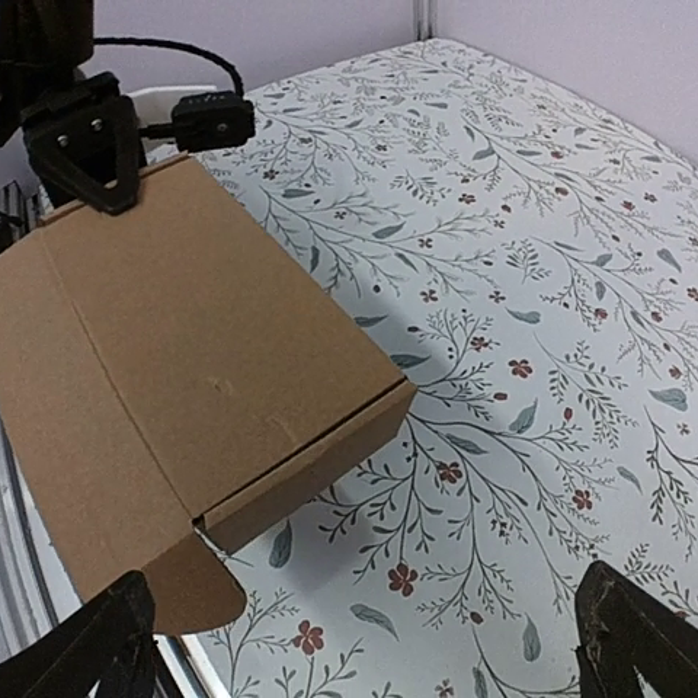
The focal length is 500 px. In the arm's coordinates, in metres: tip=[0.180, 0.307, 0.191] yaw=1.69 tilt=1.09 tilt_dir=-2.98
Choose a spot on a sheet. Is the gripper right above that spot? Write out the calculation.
Sheet: at (604, 326)
Where the gripper would land: (392, 646)
Error right in the image: about 0.181 m
Error up in the image: about 0.215 m
Image right, in the arm's axes = (cos(yaw), sin(yaw)) = (cos(1.69), sin(1.69)) = (-0.119, 0.993)
Image up, in the arm's axes = (-sin(yaw), cos(yaw)) = (-0.993, -0.119)
Move = error right * image right + error up * image up = 0.181 * (-0.119, 0.993) + 0.215 * (-0.993, -0.119) = (-0.235, 0.154) m
Target = tip + move = (0.180, 0.307) + (-0.235, 0.154) = (-0.055, 0.461) m
Length of the move = sqrt((-0.235)^2 + 0.154^2) = 0.281 m
Lined up (within 0.02 m)? 0.281 >= 0.02, so no
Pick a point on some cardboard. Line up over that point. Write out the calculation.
Cardboard: at (183, 384)
Where the gripper would land: (392, 646)
Error right in the image: about -0.066 m
Error up in the image: about 0.080 m
Image right, in the arm's axes = (cos(yaw), sin(yaw)) = (cos(1.69), sin(1.69)) = (-0.119, 0.993)
Image up, in the arm's axes = (-sin(yaw), cos(yaw)) = (-0.993, -0.119)
Move = error right * image right + error up * image up = -0.066 * (-0.119, 0.993) + 0.080 * (-0.993, -0.119) = (-0.072, -0.075) m
Target = tip + move = (0.180, 0.307) + (-0.072, -0.075) = (0.108, 0.232) m
Length of the move = sqrt((-0.072)^2 + (-0.075)^2) = 0.104 m
Lined up before moving (within 0.02 m)? 0.104 >= 0.02, so no
